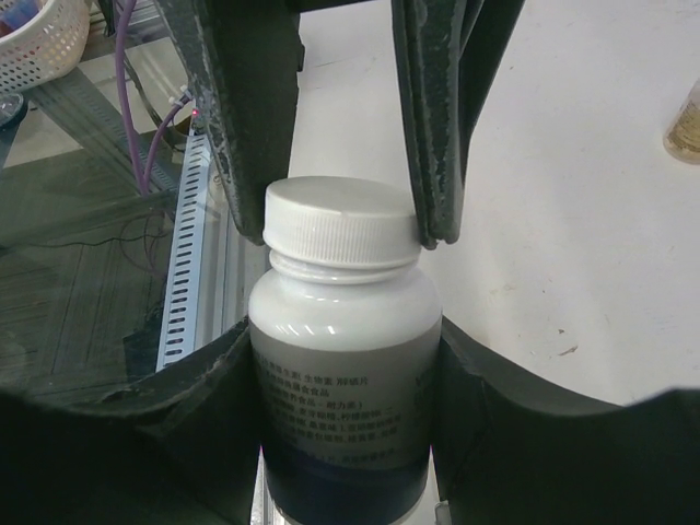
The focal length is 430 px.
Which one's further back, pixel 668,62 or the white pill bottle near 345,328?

pixel 668,62

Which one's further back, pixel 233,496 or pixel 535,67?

pixel 535,67

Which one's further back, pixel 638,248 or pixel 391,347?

pixel 638,248

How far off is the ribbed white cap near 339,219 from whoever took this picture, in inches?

3.5 inches

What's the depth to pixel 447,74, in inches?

3.1 inches

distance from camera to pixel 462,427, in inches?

3.6 inches

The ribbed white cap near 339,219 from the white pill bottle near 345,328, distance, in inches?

0.9 inches

